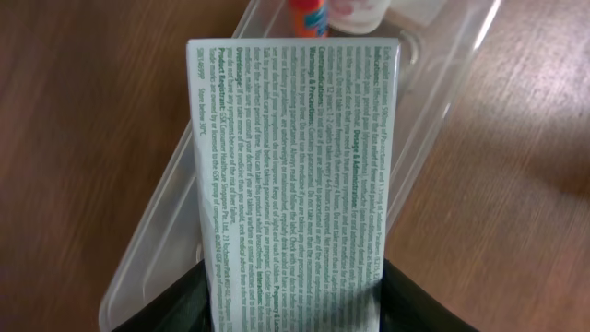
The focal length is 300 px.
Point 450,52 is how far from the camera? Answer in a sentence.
Seen from the camera, point 450,52 lies at a depth of 270 mm.
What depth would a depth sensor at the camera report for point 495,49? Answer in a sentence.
From the viewpoint of this photo, point 495,49 is 267 mm away.
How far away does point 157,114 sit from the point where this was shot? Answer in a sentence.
The picture puts point 157,114 at a depth of 288 mm.
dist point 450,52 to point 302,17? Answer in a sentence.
Taking depth into account, point 450,52 and point 302,17 are 147 mm apart.
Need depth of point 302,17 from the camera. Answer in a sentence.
Point 302,17 lies at roughly 212 mm from the camera.
